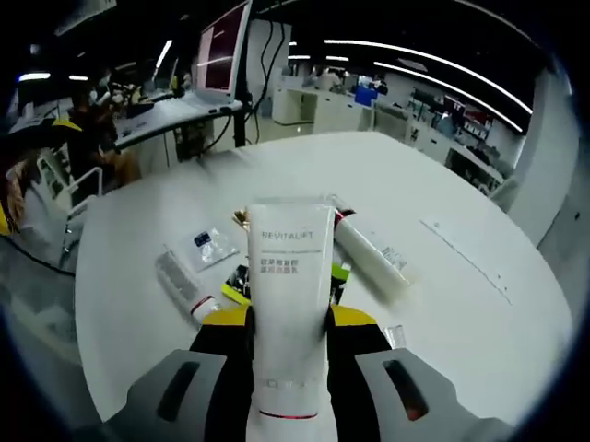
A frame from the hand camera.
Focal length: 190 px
**distance camera the spot at pixel (317, 148)
(Unit: inches) Leave out the unit.**
21.1

**Camera-to-spot at pixel (348, 203) range (inches)? Leave out the unit.**
13.3

**Compute the depth of the spot at pixel (294, 111) in camera coordinates. (Unit: inches) Leave out the unit.**
128.8

**Report the depth value at the spot at pixel (153, 287). (Unit: inches) Leave out the unit.**
7.1

